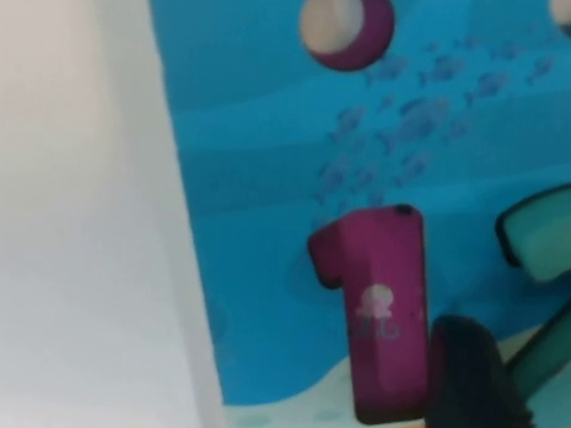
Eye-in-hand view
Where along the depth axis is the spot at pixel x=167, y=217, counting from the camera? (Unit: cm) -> 11.8 cm
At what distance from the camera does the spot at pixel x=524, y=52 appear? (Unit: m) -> 0.101 m
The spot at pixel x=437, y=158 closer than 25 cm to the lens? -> yes
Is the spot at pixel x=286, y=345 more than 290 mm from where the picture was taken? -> no
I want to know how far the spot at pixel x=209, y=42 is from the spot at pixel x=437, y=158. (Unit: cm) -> 3.6 cm
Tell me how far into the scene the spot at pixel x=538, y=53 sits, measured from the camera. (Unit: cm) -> 10.1 cm
